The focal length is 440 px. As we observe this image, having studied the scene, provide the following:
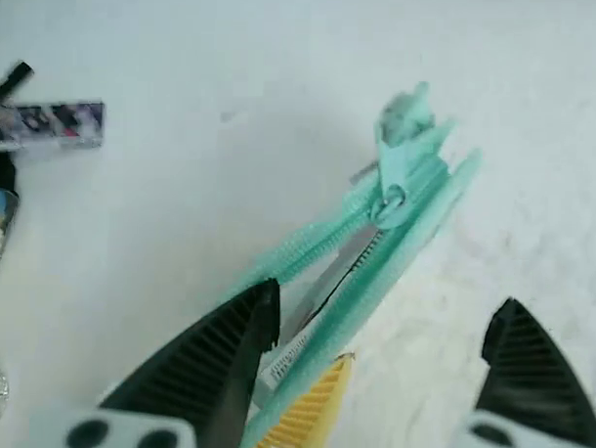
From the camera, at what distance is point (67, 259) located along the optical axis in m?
0.404

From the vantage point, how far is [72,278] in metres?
0.397

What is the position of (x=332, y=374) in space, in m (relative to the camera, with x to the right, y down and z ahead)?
(0.024, 0.105, 0.308)

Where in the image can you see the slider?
[392, 197]

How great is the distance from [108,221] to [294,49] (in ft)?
0.737

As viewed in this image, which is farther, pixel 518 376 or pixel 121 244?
pixel 121 244

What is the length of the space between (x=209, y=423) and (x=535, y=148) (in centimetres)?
29.8

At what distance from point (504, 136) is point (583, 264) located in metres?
0.100

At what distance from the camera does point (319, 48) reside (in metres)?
0.376

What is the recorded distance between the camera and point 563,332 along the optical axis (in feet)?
0.892

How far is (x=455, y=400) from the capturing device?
281 mm

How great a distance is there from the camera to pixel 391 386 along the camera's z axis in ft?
0.968

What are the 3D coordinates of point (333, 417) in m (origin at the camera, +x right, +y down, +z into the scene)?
(0.024, 0.131, 0.299)

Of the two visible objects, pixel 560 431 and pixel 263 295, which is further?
pixel 263 295

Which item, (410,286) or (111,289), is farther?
(111,289)

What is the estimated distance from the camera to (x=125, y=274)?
381 mm

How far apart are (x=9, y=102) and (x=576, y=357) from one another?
1.856 feet

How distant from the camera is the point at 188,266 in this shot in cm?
36.4
